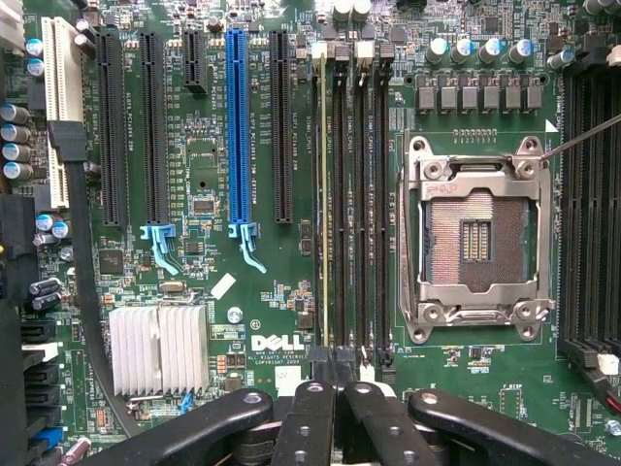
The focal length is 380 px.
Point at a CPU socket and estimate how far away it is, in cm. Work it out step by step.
Pixel: (475, 232)
Endpoints: (473, 156), (476, 324)
Apparent span = √((476 - 473)² + (324 - 156)²) = 168 px
True span ≈ 8.3 cm
Depth = focal length × true span / apparent span = 380 × 8.3 / 168 = 18.8 cm
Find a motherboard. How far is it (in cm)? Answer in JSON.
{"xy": [315, 174], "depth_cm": 18.9}
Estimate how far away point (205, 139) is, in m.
0.19
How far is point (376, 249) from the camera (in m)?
0.19
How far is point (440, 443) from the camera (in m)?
0.10
